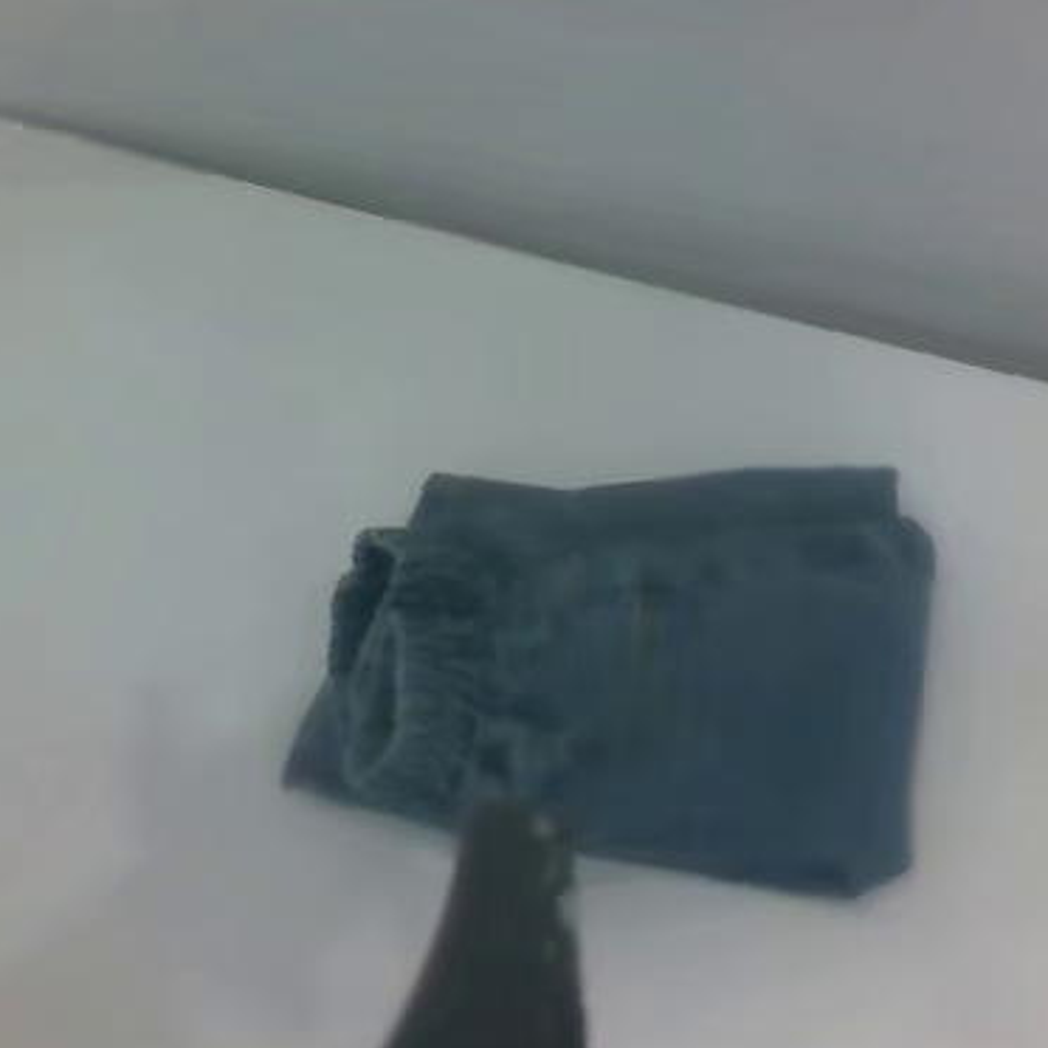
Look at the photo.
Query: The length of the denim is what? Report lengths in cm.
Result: Around 25.4 cm
